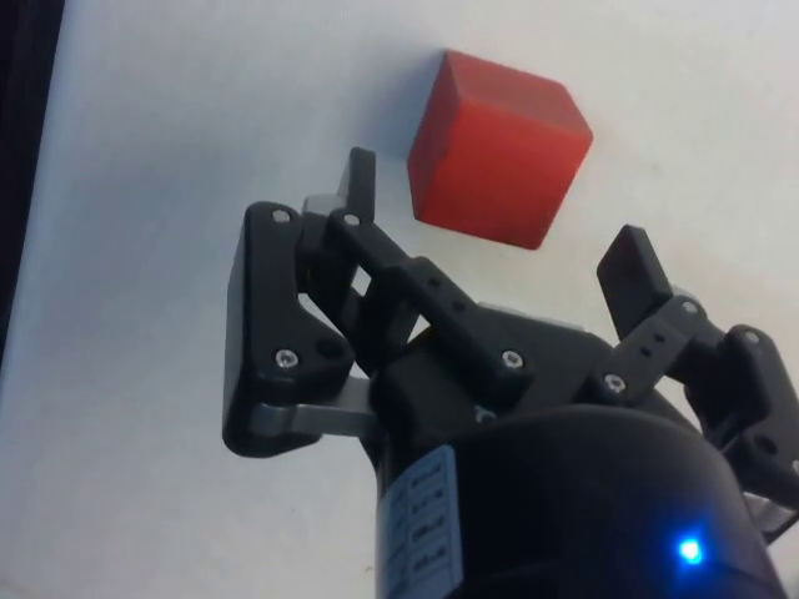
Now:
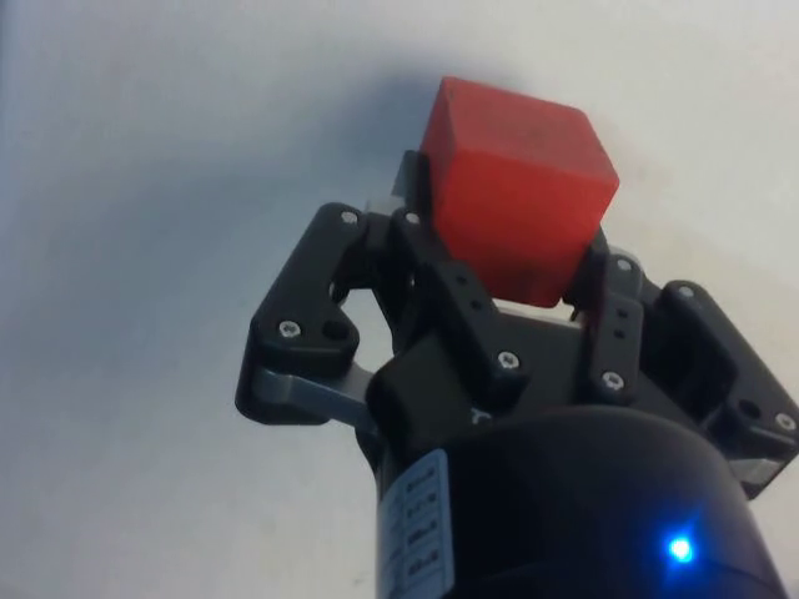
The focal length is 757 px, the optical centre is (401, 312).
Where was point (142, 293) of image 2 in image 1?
[182, 278]
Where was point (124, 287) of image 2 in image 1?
[165, 272]
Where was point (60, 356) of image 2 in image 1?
[99, 337]
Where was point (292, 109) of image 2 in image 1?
[335, 104]
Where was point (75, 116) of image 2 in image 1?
[130, 107]
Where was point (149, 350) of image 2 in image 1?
[184, 333]
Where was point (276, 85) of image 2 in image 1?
[321, 81]
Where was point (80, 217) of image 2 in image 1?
[128, 203]
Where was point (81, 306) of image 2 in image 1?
[123, 289]
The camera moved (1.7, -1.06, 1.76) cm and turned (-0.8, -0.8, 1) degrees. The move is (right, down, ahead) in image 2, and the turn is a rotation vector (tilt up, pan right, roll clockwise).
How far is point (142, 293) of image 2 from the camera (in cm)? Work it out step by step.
Same point in image 1: (182, 278)
Lens distortion: small
Without the rotation = (182, 278) rotated by (0.8, 0.8, -1) degrees = (193, 271)
Disparity in x = 193 - 142 = 51 px
Pixels from centre = 193 - 401 = -208 px
Depth = (focal length * move right - pixels from centre * move ahead) / disparity = (757 * 1.7 - (-208) * 1.76) / 51 = (1286.9 - (-366.08)) / 51 = 1652.98 / 51 = 32.4 cm
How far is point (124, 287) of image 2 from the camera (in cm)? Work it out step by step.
Same point in image 1: (165, 272)
Lens distortion: small
Without the rotation = (165, 272) rotated by (0.8, 0.8, -1) degrees = (176, 266)
Disparity in x = 176 - 124 = 52 px
Pixels from centre = 176 - 401 = -225 px
Depth = (focal length * move right - pixels from centre * move ahead) / disparity = (757 * 1.7 - (-225) * 1.76) / 52 = (1286.9 - (-396)) / 52 = 1682.9 / 52 = 32.4 cm
